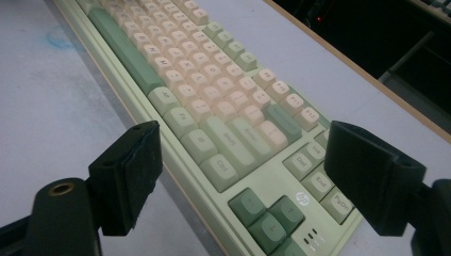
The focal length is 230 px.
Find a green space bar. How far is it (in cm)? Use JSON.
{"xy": [145, 76], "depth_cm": 18.3}
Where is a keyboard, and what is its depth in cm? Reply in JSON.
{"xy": [245, 129], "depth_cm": 17.8}
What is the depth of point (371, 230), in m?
0.195
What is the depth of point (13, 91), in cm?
16.8
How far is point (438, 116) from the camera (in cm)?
132.7
